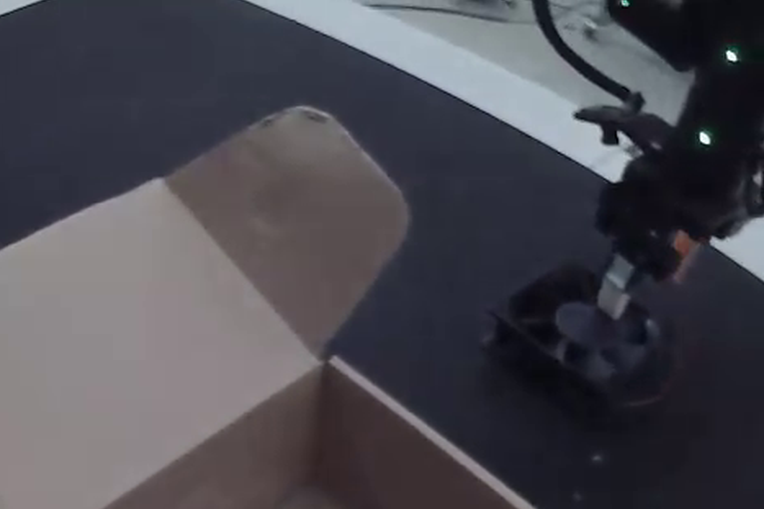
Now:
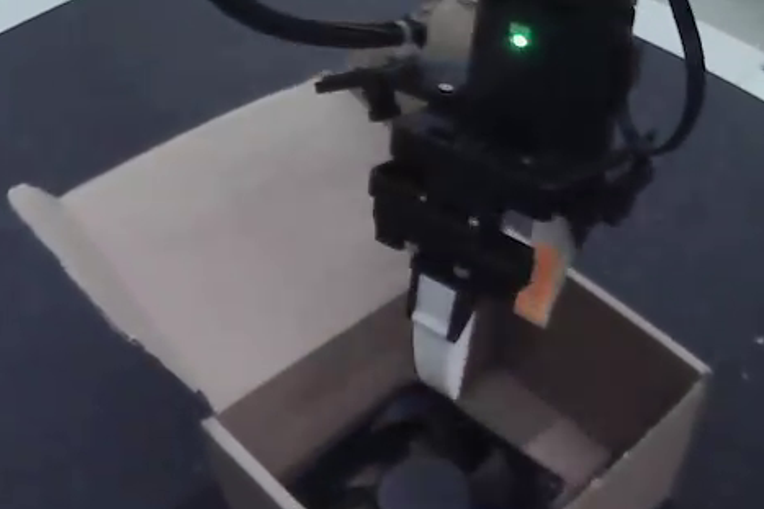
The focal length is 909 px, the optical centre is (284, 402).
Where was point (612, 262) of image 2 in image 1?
[445, 373]
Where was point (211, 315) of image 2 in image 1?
[31, 451]
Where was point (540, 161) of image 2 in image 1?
moved
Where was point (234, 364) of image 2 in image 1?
[53, 504]
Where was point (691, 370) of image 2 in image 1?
out of view
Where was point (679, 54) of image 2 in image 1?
[536, 135]
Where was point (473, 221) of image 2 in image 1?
moved
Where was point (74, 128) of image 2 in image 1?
out of view
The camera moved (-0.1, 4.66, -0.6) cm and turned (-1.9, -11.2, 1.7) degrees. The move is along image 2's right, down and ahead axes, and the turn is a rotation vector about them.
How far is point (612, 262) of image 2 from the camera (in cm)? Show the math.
Same point in image 1: (445, 373)
Lens distortion: too large to triangulate
Estimated depth ≈ 52.4 cm
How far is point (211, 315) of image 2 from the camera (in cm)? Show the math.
Same point in image 1: (31, 451)
Lens distortion: too large to triangulate
Estimated depth ≈ 38.1 cm
